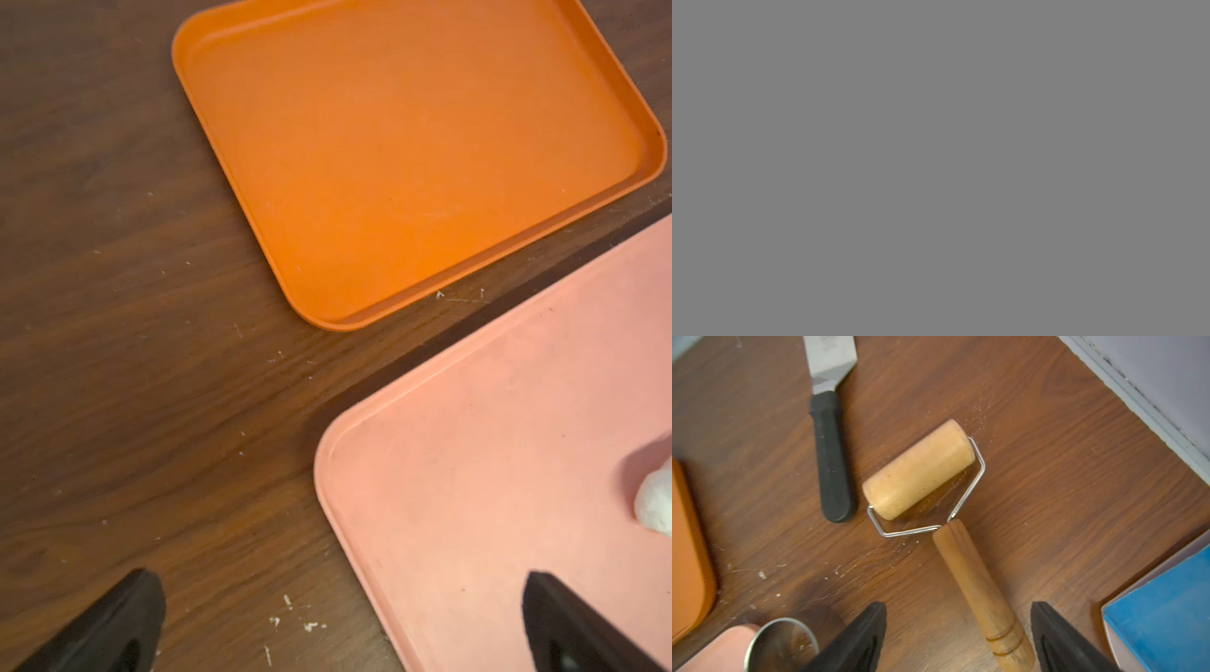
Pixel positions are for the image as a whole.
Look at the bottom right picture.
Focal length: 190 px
| the wooden rolling pin at pixel <919, 470> height off gripper centerline, wrist view | Up 4.1 centimetres |
| the black-handled spatula at pixel <832, 452> side relative to gripper (left/right) | Left |
| Vertical direction from the gripper's centerline to the black-handled spatula at pixel <832, 452> in wrist view | Up |
| the black-handled spatula at pixel <832, 452> depth value | 20.1 centimetres |
| the wooden rolling pin at pixel <919, 470> camera distance | 16.0 centimetres |
